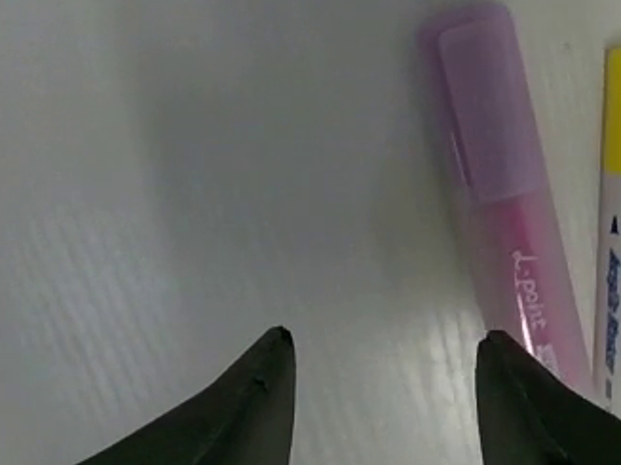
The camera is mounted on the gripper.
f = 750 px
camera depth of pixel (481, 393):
14 centimetres
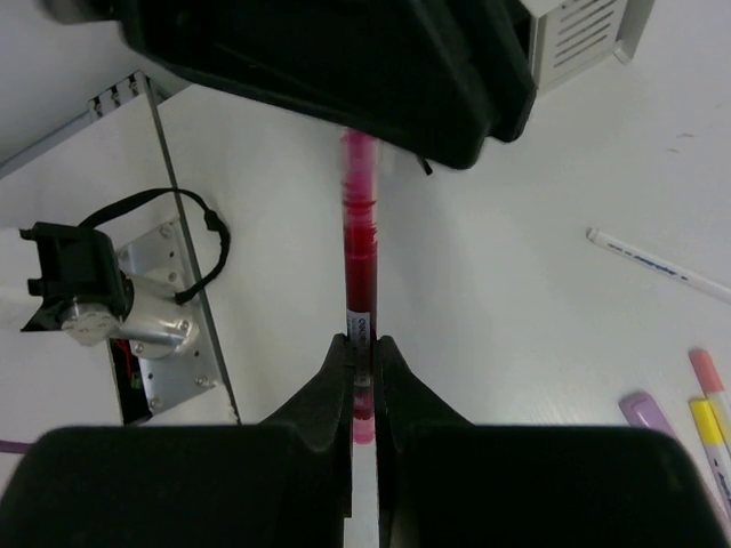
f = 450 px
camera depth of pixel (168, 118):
57 centimetres
